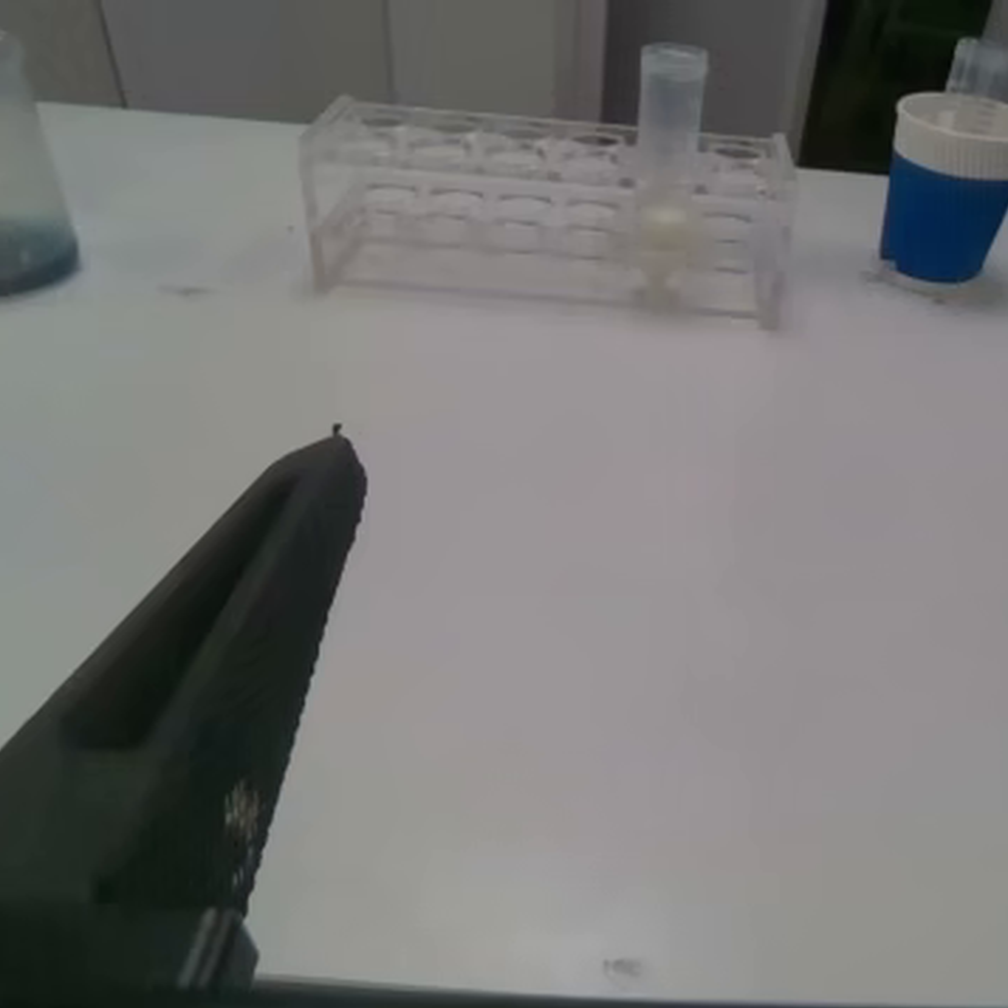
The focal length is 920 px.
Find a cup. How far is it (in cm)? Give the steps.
Location: (969, 139)
Edges: (949, 285), (975, 97)
Size in pixels = sqrt((975 - 949)^2 + (285 - 97)^2) = 190 px
Physical size ≈ 9.8 cm
Depth = focal length * physical size / size in pixels = 920 * 9.8 / 190 = 47.5 cm
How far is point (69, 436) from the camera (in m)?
0.36
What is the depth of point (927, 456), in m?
0.40
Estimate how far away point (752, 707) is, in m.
0.29
